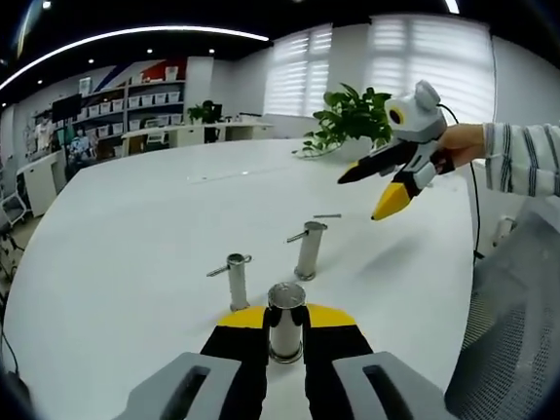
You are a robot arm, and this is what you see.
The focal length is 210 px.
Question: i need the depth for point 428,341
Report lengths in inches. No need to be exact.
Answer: Maybe 5 in.

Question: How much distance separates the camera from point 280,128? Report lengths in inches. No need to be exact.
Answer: It's 149 in away.

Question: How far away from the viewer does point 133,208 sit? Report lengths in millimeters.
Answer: It's roughly 334 mm from the lens.

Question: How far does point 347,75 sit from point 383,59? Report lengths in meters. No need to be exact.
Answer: Best guess: 0.63 m.

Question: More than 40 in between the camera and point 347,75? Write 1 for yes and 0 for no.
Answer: 1

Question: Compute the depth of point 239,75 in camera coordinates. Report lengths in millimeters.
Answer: Maybe 4562 mm.

